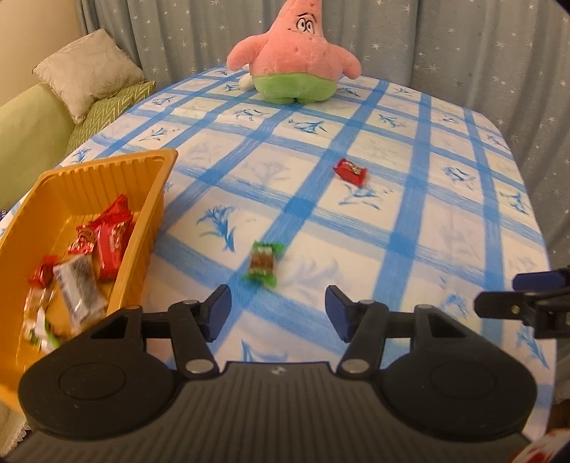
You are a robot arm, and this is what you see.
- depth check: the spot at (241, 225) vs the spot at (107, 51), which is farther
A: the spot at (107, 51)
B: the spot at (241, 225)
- A
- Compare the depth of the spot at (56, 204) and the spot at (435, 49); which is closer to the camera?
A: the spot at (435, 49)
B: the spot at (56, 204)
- B
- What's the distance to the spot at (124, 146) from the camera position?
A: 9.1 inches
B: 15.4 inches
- B
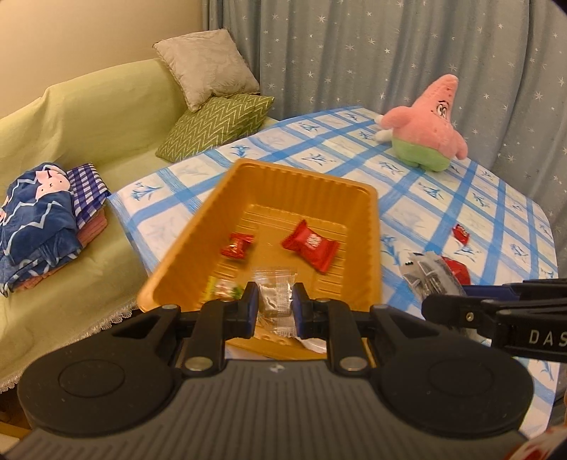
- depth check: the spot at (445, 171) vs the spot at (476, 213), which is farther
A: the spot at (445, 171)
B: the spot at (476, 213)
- A
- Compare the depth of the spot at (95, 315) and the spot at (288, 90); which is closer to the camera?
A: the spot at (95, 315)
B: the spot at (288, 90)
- A
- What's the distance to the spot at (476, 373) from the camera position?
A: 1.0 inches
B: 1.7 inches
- B
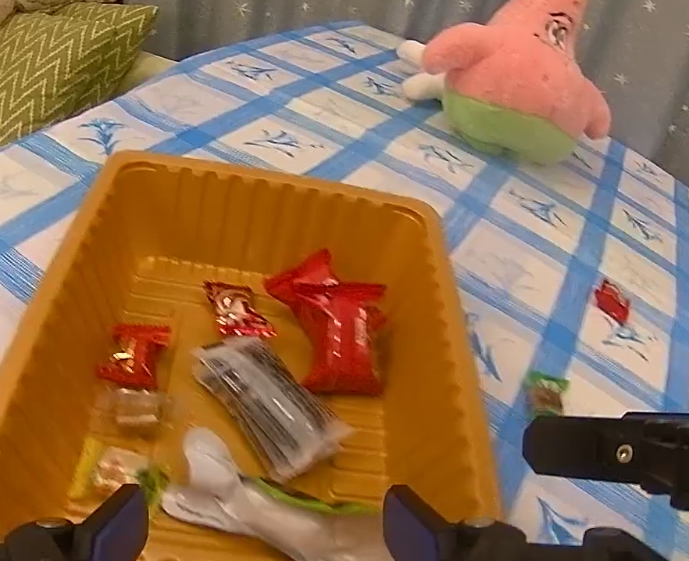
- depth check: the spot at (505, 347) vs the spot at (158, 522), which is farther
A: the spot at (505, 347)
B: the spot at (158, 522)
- A
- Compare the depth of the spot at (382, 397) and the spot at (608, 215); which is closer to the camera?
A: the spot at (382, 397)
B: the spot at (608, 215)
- A
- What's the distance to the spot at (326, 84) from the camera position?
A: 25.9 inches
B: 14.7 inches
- A
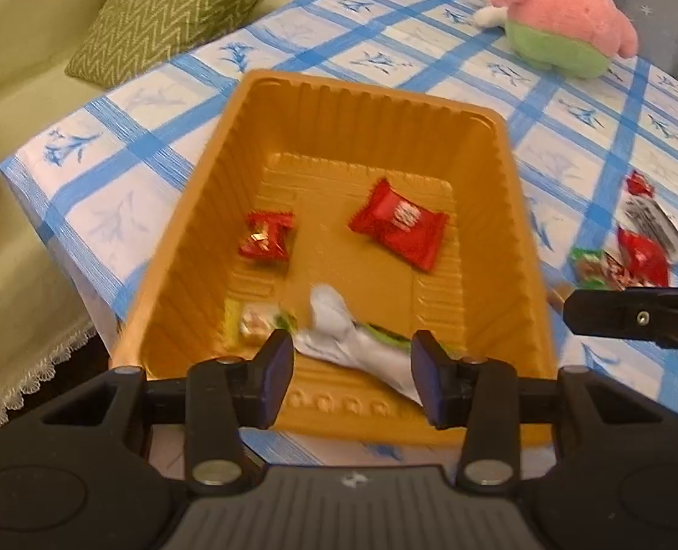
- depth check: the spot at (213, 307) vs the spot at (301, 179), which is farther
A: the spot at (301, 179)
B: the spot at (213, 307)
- A
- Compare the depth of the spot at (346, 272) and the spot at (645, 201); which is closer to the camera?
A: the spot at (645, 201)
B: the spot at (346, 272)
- B
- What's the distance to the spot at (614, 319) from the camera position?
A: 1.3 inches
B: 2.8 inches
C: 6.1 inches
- C
